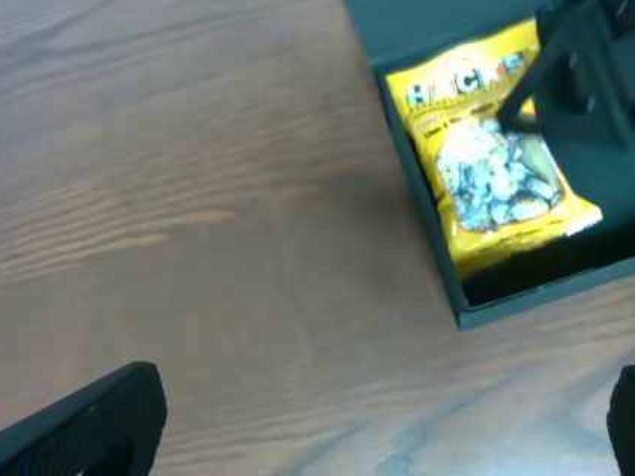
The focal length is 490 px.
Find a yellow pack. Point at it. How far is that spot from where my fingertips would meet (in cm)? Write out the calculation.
Where the fingertips would meet: pixel (378, 391), depth ≈ 9.5 cm
Yellow pack: pixel (509, 204), depth ≈ 33.9 cm
Forward = object depth − fingertip depth = 33.9 − 9.5 = 24.4 cm
Right of the fingertips ≈ 8.9 cm
Down from the fingertips ≈ -4.3 cm
Straight-line distance = √(forward² + right² + down²) = √(24.4² + 8.9² + (-4.3)²) = 26.3 cm
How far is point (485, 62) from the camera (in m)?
0.362
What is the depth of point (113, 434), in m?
0.079
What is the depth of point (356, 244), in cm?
38.2
